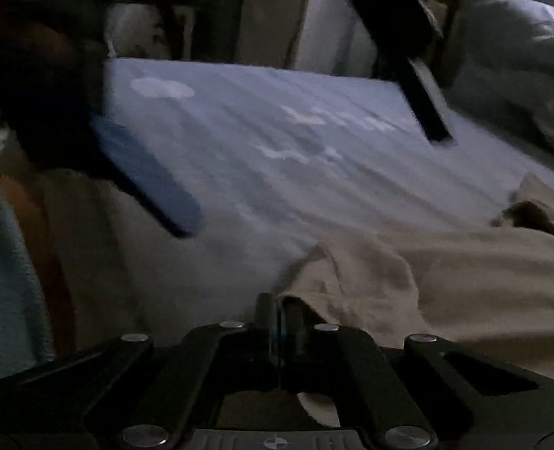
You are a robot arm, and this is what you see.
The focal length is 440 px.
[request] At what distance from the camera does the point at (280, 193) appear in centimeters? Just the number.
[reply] 37.4
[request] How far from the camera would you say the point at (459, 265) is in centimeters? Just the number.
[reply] 31.2
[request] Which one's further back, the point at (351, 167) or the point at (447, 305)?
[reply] point at (351, 167)
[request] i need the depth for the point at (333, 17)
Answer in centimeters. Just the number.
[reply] 119.1
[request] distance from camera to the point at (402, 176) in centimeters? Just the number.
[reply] 46.9
